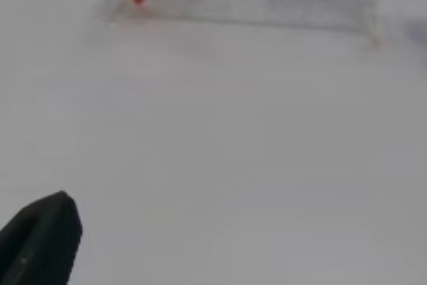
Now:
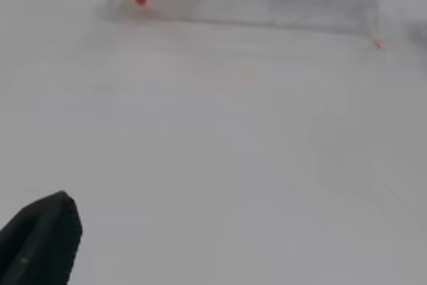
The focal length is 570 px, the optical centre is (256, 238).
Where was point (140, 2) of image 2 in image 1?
[138, 1]
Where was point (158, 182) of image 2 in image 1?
[155, 180]
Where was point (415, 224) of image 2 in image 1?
[412, 221]
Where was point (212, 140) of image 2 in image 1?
[209, 138]
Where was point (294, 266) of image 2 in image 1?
[291, 264]
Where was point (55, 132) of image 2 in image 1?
[52, 130]
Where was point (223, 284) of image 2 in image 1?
[219, 281]
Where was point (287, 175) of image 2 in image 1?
[284, 173]
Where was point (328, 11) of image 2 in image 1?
[326, 9]
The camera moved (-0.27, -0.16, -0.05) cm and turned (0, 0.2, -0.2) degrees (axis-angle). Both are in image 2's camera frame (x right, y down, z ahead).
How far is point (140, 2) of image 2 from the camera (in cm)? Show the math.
In image 1: (138, 1)
Lens distortion: small
Corrected for the turn = (138, 1) rotated by (0, -0.2, 0.2) degrees = (137, 0)
Disparity in x = 137 - 140 = -3 px, too small to triangulate
Depth ≈ 50.4 cm
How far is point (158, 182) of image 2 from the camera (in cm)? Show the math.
In image 1: (155, 180)
Lens distortion: small
Corrected for the turn = (155, 180) rotated by (0, -0.2, 0.2) degrees = (153, 180)
Disparity in x = 153 - 158 = -5 px, too small to triangulate
Depth ≈ 34.5 cm
